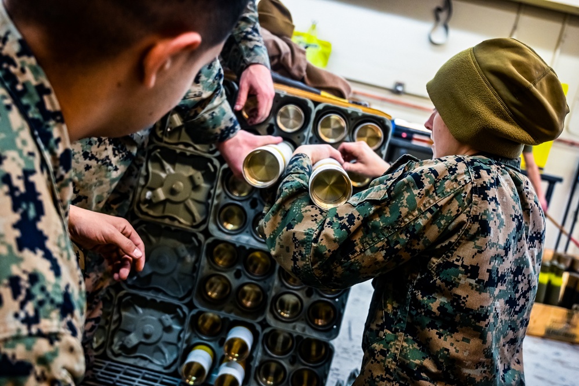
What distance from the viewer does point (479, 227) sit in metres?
1.15

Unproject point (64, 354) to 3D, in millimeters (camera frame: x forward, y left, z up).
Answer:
(539, 265, -190)

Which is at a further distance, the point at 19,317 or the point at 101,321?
the point at 101,321

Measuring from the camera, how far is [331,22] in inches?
191

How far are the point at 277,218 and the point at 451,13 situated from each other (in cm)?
424

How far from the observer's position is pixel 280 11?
244 cm

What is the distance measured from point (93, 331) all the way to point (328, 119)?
52.9 inches

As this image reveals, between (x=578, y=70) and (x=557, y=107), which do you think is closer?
(x=557, y=107)

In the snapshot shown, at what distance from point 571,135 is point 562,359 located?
270cm

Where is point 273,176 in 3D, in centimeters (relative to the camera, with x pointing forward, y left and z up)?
(158, 6, 6)

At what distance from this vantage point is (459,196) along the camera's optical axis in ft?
3.76

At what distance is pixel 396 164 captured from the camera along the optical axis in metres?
1.41

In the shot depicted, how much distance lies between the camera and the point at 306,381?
200cm

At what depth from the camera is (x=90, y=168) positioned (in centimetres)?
157

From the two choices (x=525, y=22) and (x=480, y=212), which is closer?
(x=480, y=212)

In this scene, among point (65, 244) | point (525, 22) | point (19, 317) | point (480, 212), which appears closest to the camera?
point (19, 317)

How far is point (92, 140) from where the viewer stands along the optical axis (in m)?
1.57

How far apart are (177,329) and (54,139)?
1588 millimetres

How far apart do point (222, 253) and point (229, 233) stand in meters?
0.14

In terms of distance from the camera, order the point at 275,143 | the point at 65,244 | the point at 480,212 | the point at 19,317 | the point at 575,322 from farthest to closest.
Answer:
the point at 575,322
the point at 275,143
the point at 480,212
the point at 65,244
the point at 19,317

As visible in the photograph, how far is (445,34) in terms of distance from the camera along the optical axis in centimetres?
480

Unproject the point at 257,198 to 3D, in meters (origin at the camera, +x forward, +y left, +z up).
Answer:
(1.99, 0.14, -0.02)

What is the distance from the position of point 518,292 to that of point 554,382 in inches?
84.3
